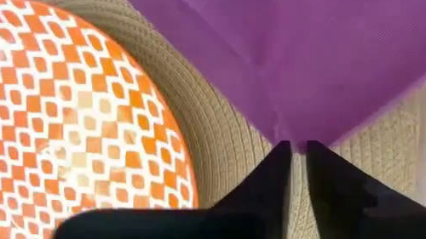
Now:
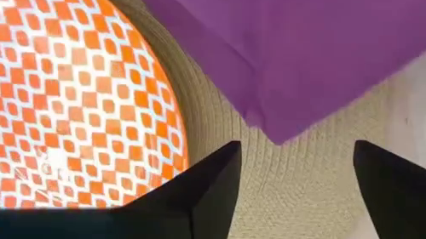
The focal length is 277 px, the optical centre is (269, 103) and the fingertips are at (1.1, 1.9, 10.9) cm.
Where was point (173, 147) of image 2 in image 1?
[181, 198]
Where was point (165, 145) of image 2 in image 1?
[173, 196]
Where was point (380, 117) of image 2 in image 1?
[411, 158]
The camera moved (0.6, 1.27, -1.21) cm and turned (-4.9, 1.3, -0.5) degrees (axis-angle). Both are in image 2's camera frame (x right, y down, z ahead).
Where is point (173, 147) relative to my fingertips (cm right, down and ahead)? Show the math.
Same point in image 1: (181, 198)
Lens distortion: small
Corrected for the turn = (181, 198) rotated by (4.9, -1.3, 0.5) degrees = (176, 172)
Parallax in y = 172 - 147 = 25 px
Pixels from centre = 172 - 103 = 69 px
Depth = (focal length * move down - pixels from centre * move ahead) / parallax = (277 * 1.27 - 69 * (-1.21)) / 25 = (351.79 - (-83.49)) / 25 = 435.28 / 25 = 17.4 cm
Right of the camera = (x - centre x) * depth / focal length = (173 - 269) * 17.4 / 277 = -6.0 cm
Down from the camera = (y - centre y) * depth / focal length = (147 - 103) * 17.4 / 277 = 2.8 cm
Offset = (right, down, depth) - fingertips = (-6.0, 2.8, 17.4) - (1.1, 1.9, 10.9) = (-7.1, 0.9, 6.5) cm
If I closed now, would that point be between the fingertips? no
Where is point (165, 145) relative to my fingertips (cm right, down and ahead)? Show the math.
Same point in image 1: (173, 196)
Lens distortion: small
Corrected for the turn = (173, 196) rotated by (4.9, -1.3, 0.5) degrees = (168, 170)
Parallax in y = 170 - 145 = 25 px
Pixels from centre = 170 - 103 = 67 px
Depth = (focal length * move down - pixels from centre * move ahead) / parallax = (277 * 1.27 - 67 * (-1.21)) / 25 = (351.79 - (-81.07)) / 25 = 432.86 / 25 = 17.3 cm
Right of the camera = (x - centre x) * depth / focal length = (165 - 269) * 17.3 / 277 = -6.5 cm
Down from the camera = (y - centre y) * depth / focal length = (145 - 103) * 17.3 / 277 = 2.6 cm
Offset = (right, down, depth) - fingertips = (-6.5, 2.6, 17.3) - (1.1, 1.9, 10.9) = (-7.6, 0.7, 6.4) cm
If I closed now, would that point be between the fingertips? no
